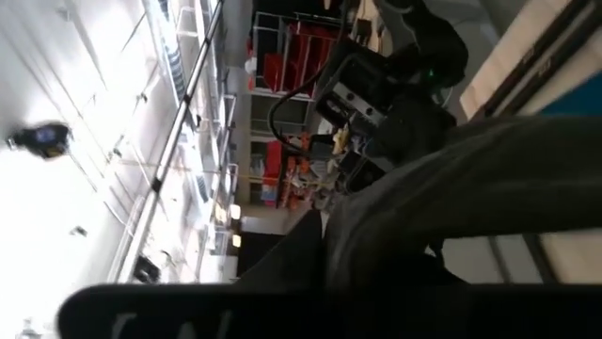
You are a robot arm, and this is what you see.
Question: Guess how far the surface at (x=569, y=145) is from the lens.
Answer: 7.3 cm

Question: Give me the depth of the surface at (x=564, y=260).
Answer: 51.5 cm

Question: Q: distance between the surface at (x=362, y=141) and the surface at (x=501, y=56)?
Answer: 63.4 cm

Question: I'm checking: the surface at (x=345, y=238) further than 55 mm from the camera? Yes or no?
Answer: Yes

